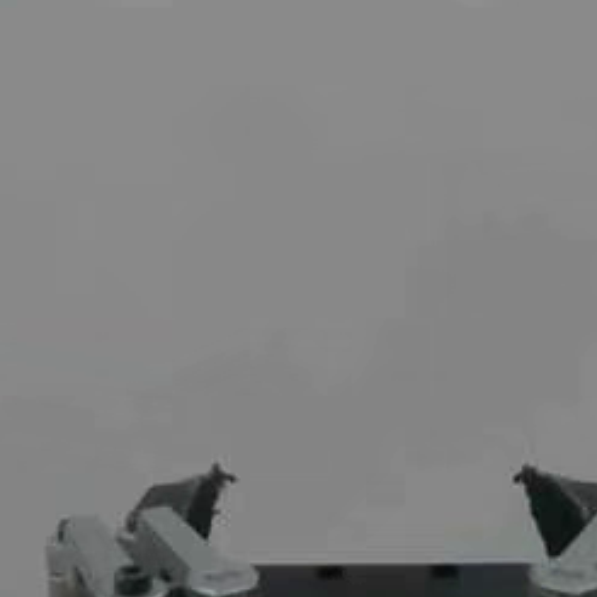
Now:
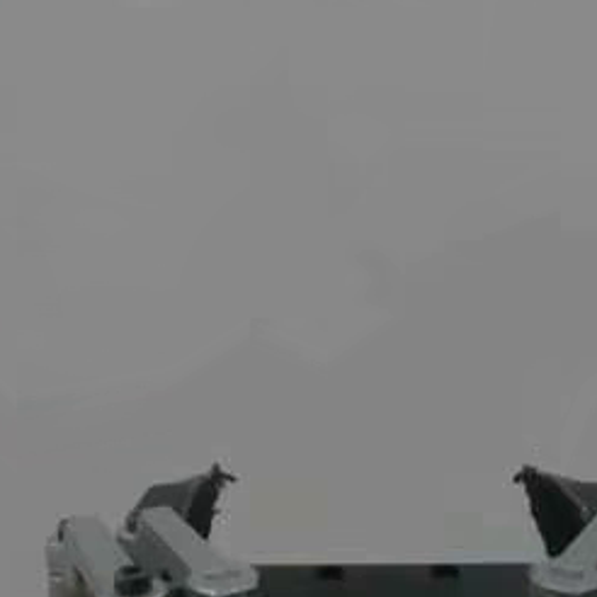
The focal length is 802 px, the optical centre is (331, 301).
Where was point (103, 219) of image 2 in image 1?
[89, 222]
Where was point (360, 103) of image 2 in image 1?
[343, 105]
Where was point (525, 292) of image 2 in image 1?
[507, 290]
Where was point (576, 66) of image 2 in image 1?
[555, 67]
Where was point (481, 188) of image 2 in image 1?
[463, 187]
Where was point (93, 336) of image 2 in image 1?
[81, 338]
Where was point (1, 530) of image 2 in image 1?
out of view
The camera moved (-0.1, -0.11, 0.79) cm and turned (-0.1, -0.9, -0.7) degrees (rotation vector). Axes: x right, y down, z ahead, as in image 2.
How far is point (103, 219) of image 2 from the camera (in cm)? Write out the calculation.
Same point in image 1: (89, 222)
Lens distortion: small
Corrected for the turn = (89, 222) rotated by (0.1, 0.9, 0.7) degrees = (104, 218)
Shift in x = 104 - 103 = 1 px, too small to triangulate
Depth by eye ~ 65.0 cm
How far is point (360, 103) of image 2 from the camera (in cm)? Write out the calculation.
Same point in image 1: (343, 105)
Lens distortion: small
Corrected for the turn = (343, 105) rotated by (0.1, 0.9, 0.7) degrees = (358, 104)
Shift in x = 358 - 360 = -2 px, too small to triangulate
Depth by eye ~ 65.9 cm
